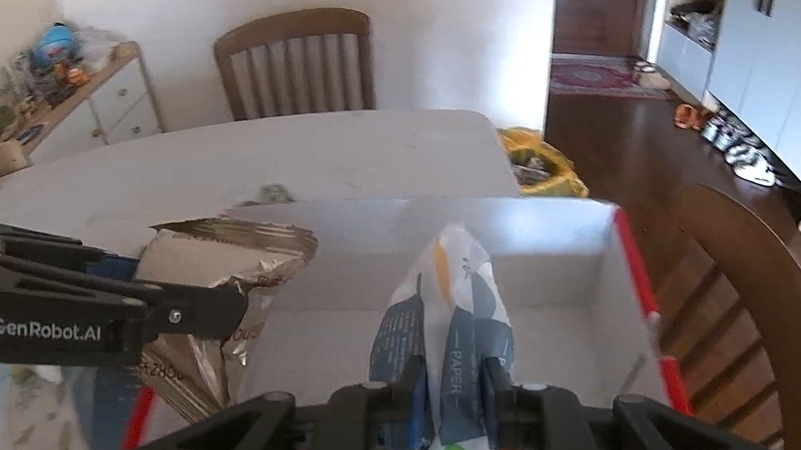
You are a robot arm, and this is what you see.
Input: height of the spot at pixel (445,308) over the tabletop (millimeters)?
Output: 187
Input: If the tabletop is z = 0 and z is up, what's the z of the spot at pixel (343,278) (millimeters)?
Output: 41
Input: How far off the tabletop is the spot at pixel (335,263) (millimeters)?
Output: 57
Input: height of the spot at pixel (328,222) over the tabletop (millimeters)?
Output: 95
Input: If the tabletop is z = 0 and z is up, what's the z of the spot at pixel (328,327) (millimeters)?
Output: 0
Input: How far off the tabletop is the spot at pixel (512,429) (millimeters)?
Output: 196
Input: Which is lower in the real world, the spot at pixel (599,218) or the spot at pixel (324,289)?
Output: spot at pixel (324,289)
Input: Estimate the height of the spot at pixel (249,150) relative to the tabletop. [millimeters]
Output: 0
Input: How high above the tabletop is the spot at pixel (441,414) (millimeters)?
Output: 174
